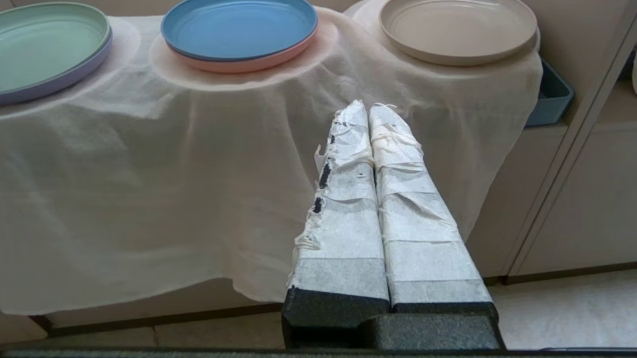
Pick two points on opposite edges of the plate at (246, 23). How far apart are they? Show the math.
Actual size ≈ 19.1 cm
Edge pixels: (161, 27), (317, 20)
Size in pixels = √((317 - 161)² + (27 - 20)²) = 156 px
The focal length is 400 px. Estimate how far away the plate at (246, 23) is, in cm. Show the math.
Distance from the camera = focal length · actual size / size in pixels = 400 · 19.1 / 156 = 49.0 cm
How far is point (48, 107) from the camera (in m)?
0.412
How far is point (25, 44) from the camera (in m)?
0.491
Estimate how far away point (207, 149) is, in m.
0.429
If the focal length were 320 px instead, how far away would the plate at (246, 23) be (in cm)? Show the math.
Distance from the camera = focal length · actual size / size in pixels = 320 · 19.1 / 156 = 39.2 cm
